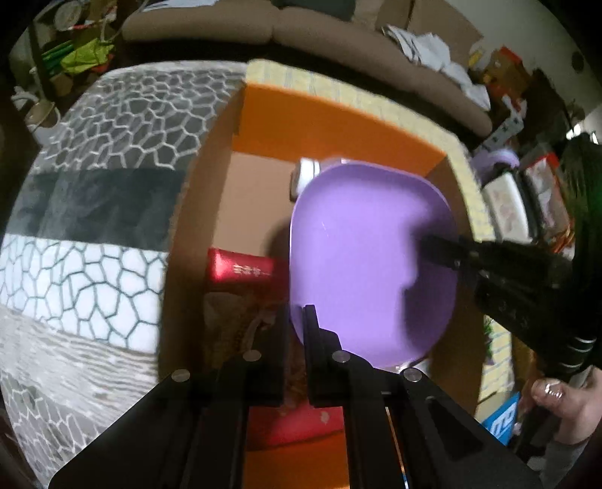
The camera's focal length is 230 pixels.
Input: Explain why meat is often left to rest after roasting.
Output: Resting lets the juices settle back through the meat, so it stays moist when cut.
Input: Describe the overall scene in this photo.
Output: A black gripper reaches over an open box that holds a purple dish and some red packages. The box sits on a surface covered with patterned grey, white and yellow cloth. A brown sofa and a clutter of household items are in the background.
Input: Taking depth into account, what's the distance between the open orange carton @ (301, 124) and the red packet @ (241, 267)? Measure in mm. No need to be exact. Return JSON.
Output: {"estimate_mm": 147}
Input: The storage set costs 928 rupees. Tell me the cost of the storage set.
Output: 928 rupees
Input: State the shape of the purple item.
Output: A square with rounded corners
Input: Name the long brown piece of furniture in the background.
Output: It is a sofa with brown cushions.
